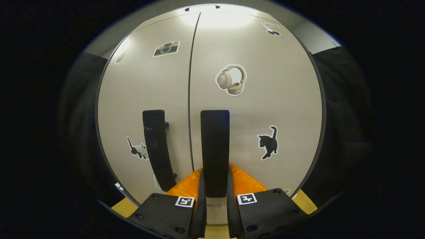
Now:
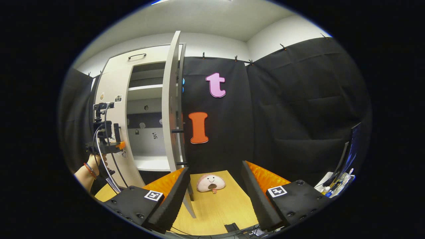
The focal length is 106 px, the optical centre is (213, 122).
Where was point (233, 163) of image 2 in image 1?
hidden
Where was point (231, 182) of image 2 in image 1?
hidden
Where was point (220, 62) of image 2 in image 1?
hidden
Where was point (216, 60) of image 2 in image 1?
hidden
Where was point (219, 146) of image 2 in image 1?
hidden
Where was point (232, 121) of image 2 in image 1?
hidden
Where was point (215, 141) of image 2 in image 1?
hidden
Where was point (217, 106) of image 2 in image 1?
hidden
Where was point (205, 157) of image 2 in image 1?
hidden
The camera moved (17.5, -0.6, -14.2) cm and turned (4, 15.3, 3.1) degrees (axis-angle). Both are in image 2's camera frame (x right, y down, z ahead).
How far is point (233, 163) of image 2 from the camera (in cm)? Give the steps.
In image 1: hidden, so can't triangulate
Depth ≈ 105.7 cm
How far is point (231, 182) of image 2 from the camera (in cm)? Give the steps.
In image 1: hidden, so can't triangulate
Depth ≈ 77.6 cm
